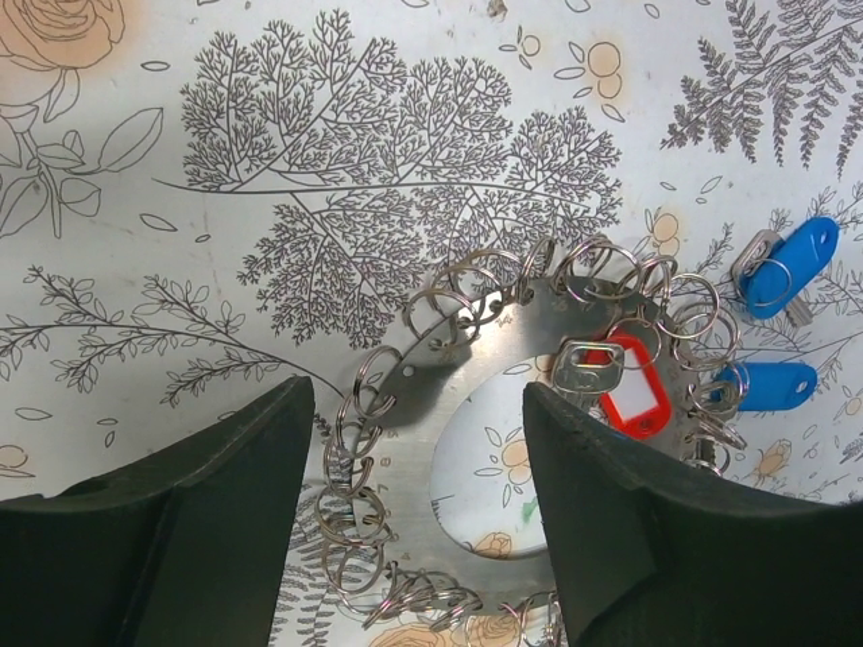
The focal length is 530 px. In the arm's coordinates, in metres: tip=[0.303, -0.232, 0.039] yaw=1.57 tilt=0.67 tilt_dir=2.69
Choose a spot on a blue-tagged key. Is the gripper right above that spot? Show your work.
Blue-tagged key: pixel (796, 262)
Spot straight below the gripper: (396, 368)
Offset right in the image: about 0.154 m
Offset up in the image: about 0.028 m
Image right, in the arm's axes = (cos(yaw), sin(yaw)) = (cos(1.57), sin(1.57)) = (0.001, 1.000)
Image up, in the arm's axes = (-sin(yaw), cos(yaw)) = (-1.000, 0.001)
Move = offset right * image right + offset up * image up = 0.154 * (0.001, 1.000) + 0.028 * (-1.000, 0.001) = (-0.028, 0.154) m
New position = tip + move = (0.303, -0.232) + (-0.028, 0.154) = (0.275, -0.078) m
Distance to move = sqrt((-0.028)^2 + 0.154^2) = 0.157 m
Lined up (within 0.02 m)? 0.157 >= 0.02, so no
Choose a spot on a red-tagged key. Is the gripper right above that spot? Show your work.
Red-tagged key: pixel (637, 407)
Spot straight below the gripper: (396, 368)
Offset right in the image: about 0.090 m
Offset up in the image: about -0.024 m
Image right, in the arm's axes = (cos(yaw), sin(yaw)) = (cos(1.57), sin(1.57)) = (0.001, 1.000)
Image up, in the arm's axes = (-sin(yaw), cos(yaw)) = (-1.000, 0.001)
Move = offset right * image right + offset up * image up = 0.090 * (0.001, 1.000) + (-0.024) * (-1.000, 0.001) = (0.024, 0.090) m
New position = tip + move = (0.303, -0.232) + (0.024, 0.090) = (0.327, -0.142) m
Distance to move = sqrt(0.024^2 + 0.090^2) = 0.093 m
Lined up (within 0.02 m)? 0.093 >= 0.02, so no
